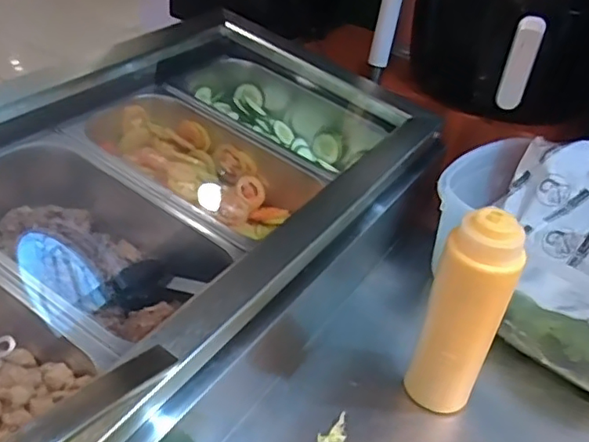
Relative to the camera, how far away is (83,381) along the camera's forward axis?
472 millimetres

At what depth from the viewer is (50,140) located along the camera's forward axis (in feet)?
2.22

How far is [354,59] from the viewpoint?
3.226ft

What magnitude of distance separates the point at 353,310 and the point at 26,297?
0.36 m

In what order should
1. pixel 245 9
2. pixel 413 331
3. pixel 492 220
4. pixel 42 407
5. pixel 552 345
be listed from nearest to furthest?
pixel 42 407 < pixel 492 220 < pixel 552 345 < pixel 413 331 < pixel 245 9

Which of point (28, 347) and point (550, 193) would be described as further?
point (550, 193)

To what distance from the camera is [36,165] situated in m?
0.69

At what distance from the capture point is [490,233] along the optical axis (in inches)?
19.63

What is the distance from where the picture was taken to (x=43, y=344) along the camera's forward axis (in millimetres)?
513

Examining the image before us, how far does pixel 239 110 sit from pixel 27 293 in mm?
474

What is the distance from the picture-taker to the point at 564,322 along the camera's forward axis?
633mm

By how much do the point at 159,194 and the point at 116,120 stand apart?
0.18 meters

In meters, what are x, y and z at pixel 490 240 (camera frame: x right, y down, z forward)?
(0.165, 0.016, 0.498)

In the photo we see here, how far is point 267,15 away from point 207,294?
0.64 metres

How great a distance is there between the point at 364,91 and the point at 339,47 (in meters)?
0.18

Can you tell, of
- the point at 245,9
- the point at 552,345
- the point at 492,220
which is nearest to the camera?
the point at 492,220

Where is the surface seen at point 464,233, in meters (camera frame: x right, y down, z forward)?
(0.149, 0.011, 0.517)

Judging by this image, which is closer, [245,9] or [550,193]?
[550,193]

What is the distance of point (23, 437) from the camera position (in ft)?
1.45

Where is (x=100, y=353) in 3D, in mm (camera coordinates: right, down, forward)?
(-158, 107, 482)

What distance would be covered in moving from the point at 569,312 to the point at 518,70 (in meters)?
0.32

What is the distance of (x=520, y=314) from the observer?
650 mm
